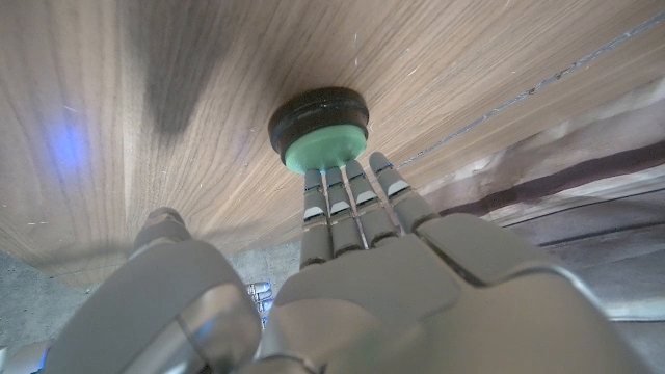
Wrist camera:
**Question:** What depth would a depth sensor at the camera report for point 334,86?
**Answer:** 0.131 m

